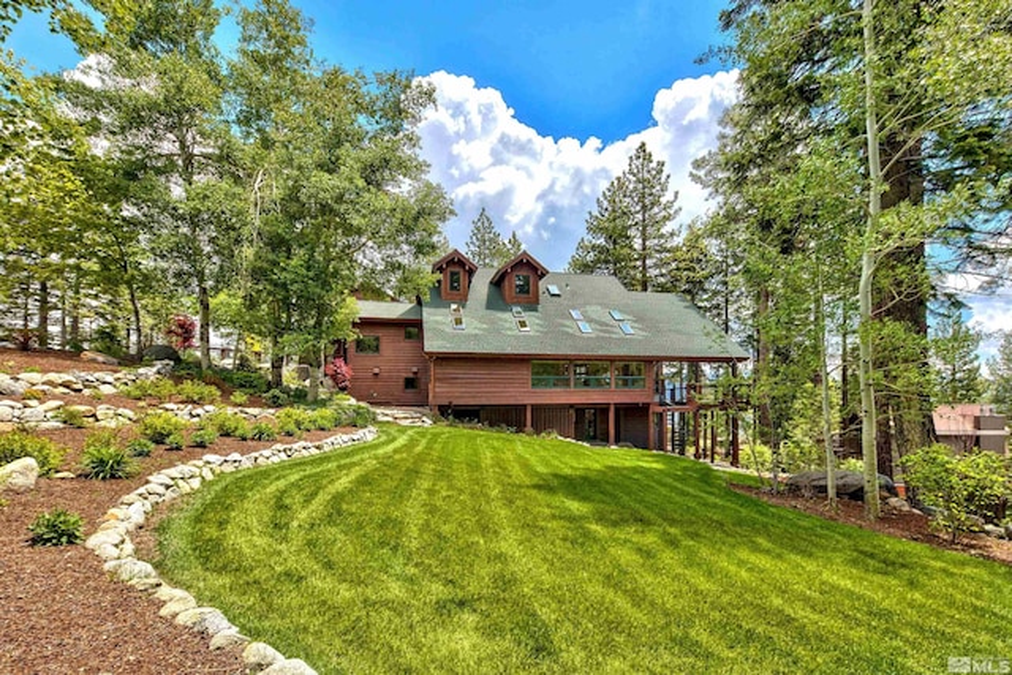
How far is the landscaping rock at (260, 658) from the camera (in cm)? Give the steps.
Edges: (241, 657), (284, 657)
Real size ≈ 24.1 cm
Size in the image = 284 − 241 = 43 px
Focal length ≈ 410 px
Depth = focal length × real size / size in the image = 410 × 24.1 / 43 = 229.8 cm
